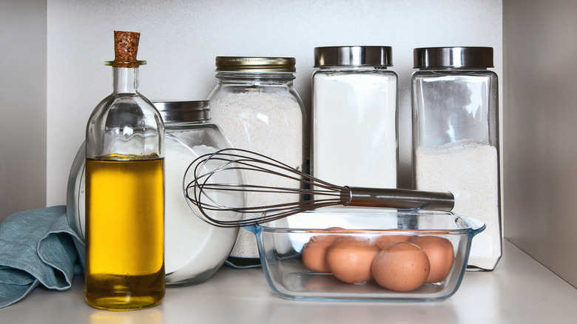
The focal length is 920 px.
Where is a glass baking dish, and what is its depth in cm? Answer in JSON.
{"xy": [371, 232], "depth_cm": 90.8}
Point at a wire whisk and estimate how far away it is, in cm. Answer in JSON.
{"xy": [280, 191], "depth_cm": 104.0}
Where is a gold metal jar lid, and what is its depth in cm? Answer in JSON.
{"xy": [255, 64], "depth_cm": 102.2}
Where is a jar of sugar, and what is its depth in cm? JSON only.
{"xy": [460, 138], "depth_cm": 102.2}
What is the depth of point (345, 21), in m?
1.177
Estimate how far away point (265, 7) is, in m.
1.178
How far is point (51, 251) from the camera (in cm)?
97.8
